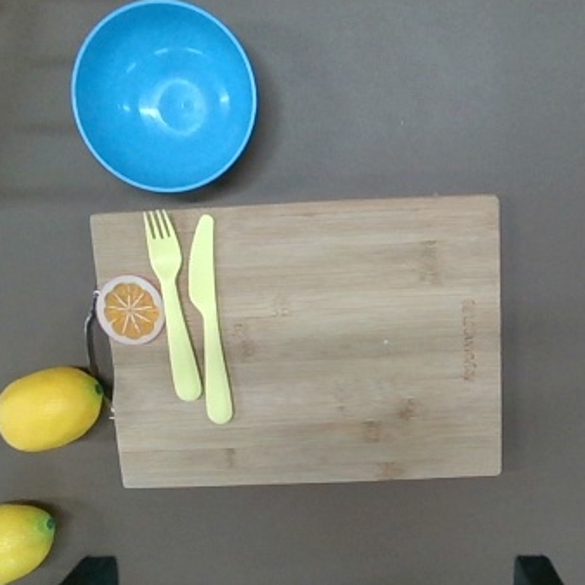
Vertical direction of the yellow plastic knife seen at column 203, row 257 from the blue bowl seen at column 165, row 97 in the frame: down
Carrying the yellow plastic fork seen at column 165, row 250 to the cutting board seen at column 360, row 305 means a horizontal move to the right in the frame.
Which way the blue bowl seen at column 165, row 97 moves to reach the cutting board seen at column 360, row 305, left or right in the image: right.
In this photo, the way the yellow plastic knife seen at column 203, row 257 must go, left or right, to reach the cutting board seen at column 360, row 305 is right.
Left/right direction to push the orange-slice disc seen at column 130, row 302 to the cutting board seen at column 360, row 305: right.
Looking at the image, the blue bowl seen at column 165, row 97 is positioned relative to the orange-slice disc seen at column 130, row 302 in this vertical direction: up.
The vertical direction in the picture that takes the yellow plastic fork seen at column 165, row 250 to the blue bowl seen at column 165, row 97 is up.
